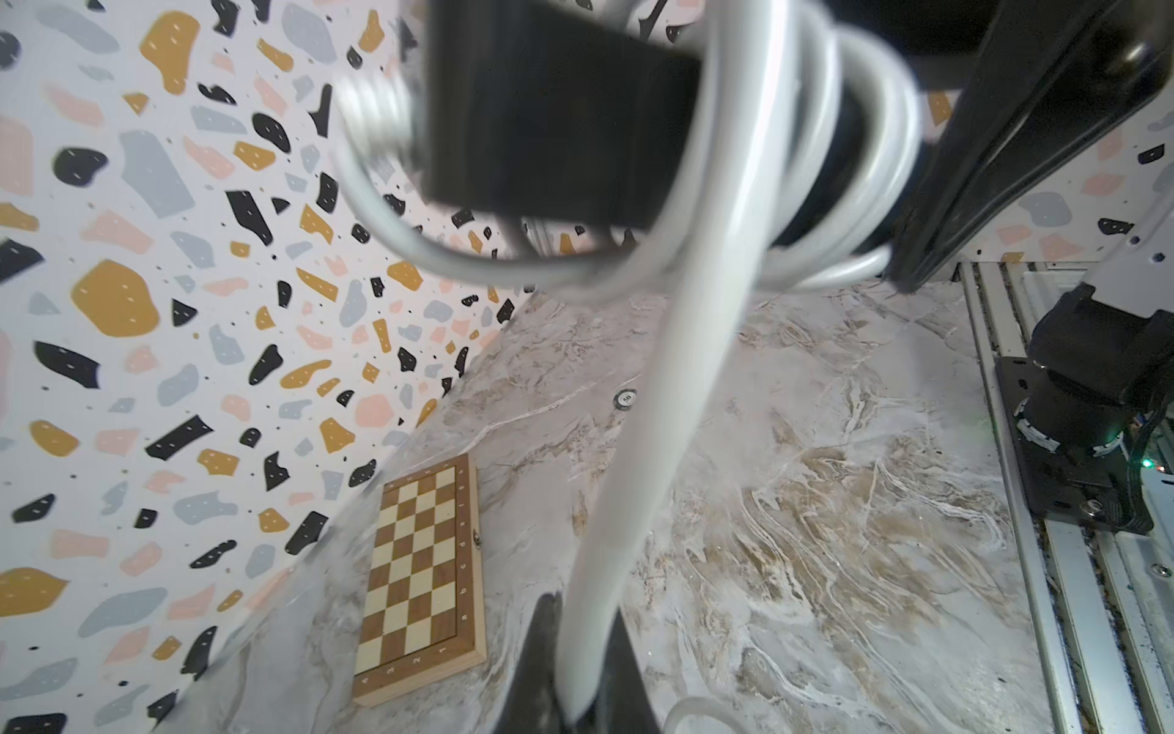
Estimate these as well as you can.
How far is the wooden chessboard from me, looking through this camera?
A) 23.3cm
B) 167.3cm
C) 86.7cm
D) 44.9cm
D

